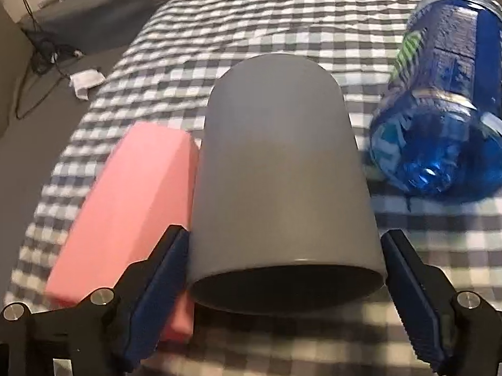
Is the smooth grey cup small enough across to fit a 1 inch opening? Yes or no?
no
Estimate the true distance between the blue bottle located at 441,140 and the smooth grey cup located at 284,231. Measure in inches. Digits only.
2.9
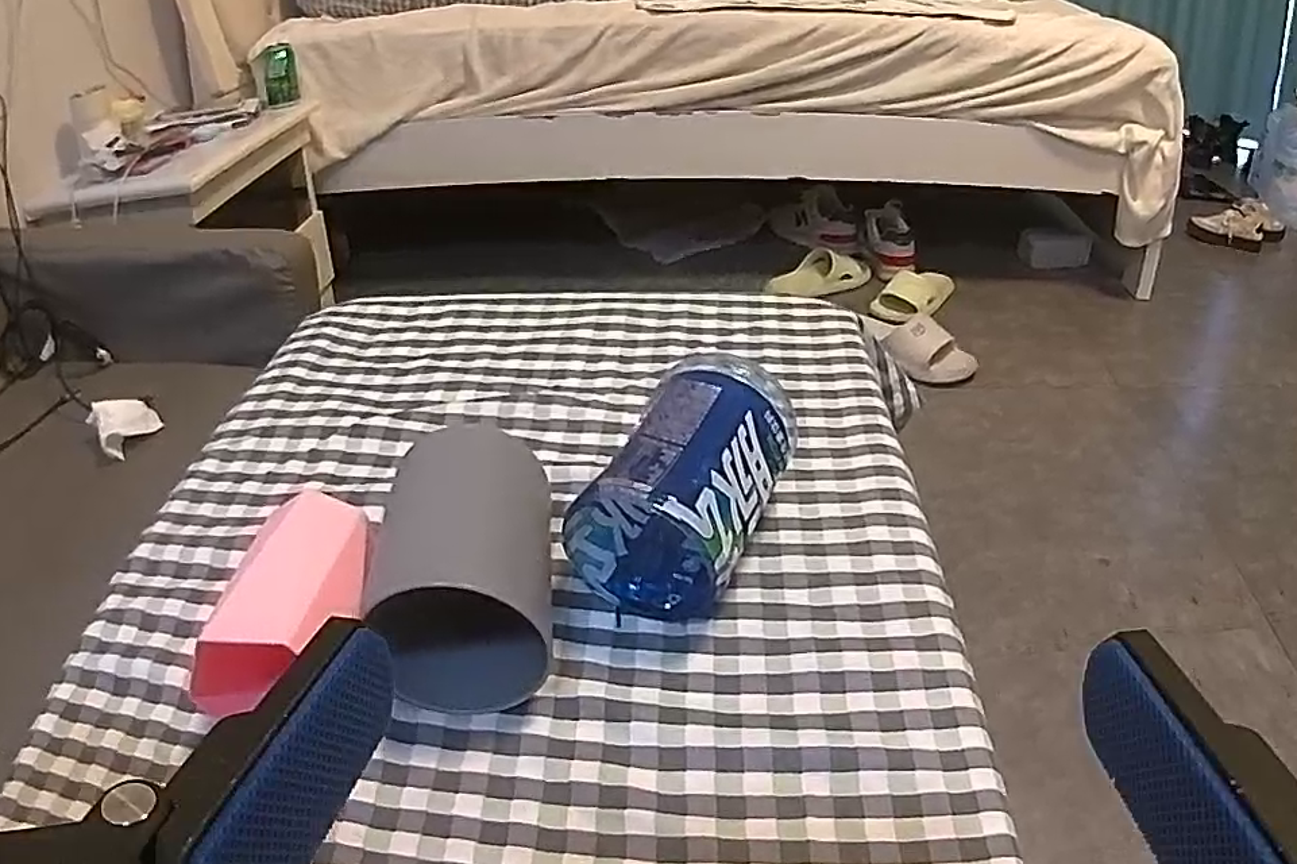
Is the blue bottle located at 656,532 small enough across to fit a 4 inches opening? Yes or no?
yes
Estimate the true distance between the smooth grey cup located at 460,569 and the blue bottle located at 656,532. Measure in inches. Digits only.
2.9
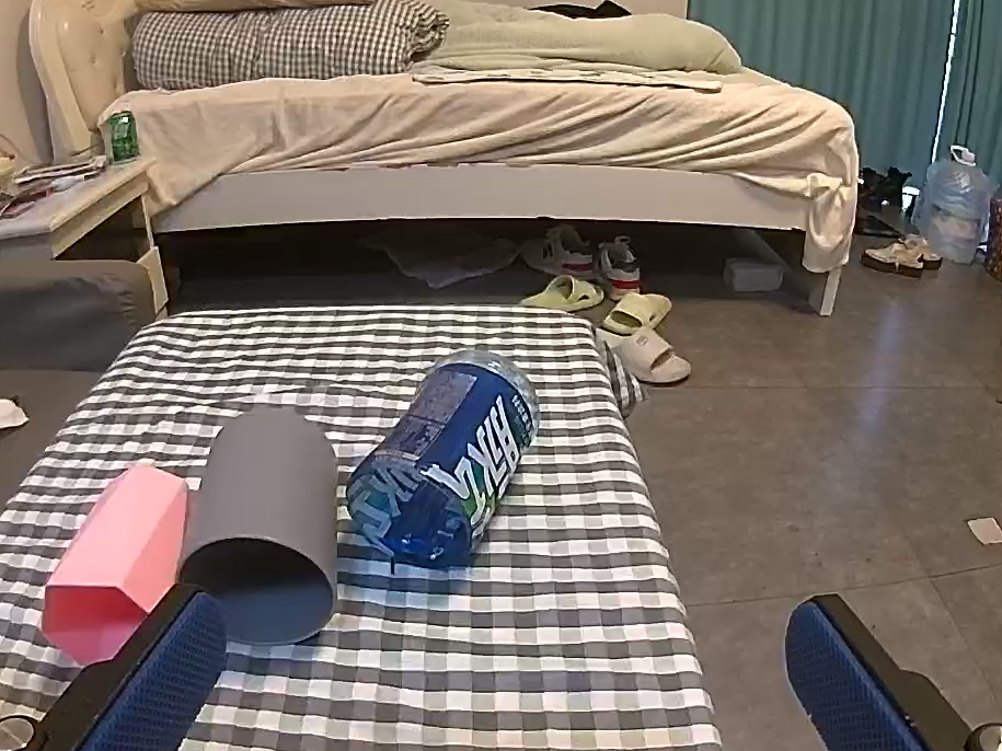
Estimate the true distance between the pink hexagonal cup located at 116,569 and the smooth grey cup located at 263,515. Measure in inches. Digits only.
2.7
